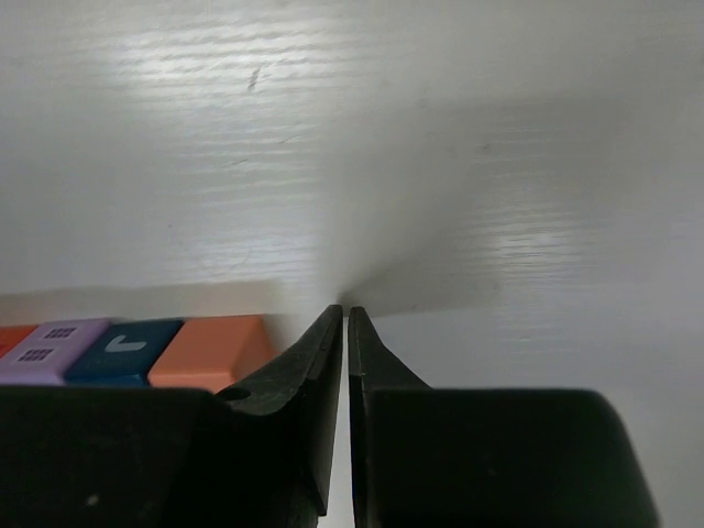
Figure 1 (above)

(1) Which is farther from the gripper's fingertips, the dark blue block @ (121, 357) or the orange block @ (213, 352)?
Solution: The dark blue block
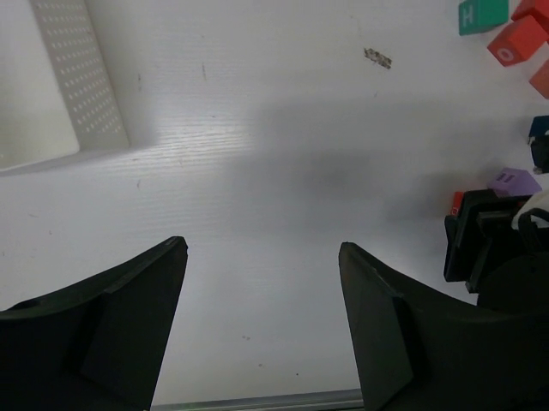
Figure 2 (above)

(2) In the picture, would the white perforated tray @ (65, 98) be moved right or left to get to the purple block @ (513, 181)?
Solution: Right
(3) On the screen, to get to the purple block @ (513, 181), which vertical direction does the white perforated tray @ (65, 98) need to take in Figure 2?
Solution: Down
